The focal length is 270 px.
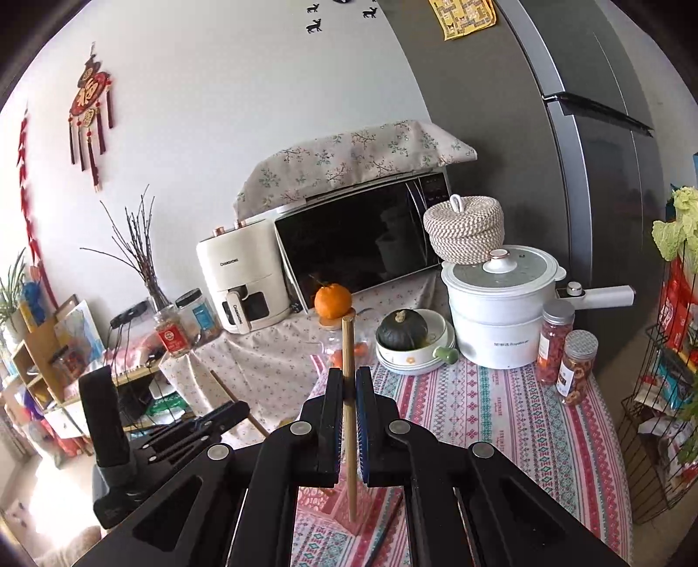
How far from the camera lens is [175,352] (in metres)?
0.69

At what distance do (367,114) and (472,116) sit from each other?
1.234 feet

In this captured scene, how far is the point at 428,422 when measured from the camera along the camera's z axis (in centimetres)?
40.8

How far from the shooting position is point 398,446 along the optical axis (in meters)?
0.07

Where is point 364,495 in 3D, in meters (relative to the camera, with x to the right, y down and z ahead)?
(0.018, 0.249, 0.292)

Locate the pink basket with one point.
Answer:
[345, 506]

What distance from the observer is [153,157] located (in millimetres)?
678

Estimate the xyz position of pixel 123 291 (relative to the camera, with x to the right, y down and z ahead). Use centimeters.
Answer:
(-95.3, -6.5, 82.8)

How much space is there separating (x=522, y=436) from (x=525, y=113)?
2.149 feet

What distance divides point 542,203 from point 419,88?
2.140ft

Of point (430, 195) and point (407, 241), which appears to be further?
point (407, 241)

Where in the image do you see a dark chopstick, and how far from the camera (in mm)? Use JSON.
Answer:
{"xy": [381, 532], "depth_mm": 259}

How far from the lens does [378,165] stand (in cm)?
55.1

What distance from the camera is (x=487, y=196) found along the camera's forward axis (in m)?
0.69

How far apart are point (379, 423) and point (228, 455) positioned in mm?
47

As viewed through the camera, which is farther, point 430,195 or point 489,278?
point 430,195

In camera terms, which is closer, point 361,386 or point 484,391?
point 361,386

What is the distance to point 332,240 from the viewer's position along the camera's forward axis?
0.62 meters

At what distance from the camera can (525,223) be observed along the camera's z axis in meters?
0.58
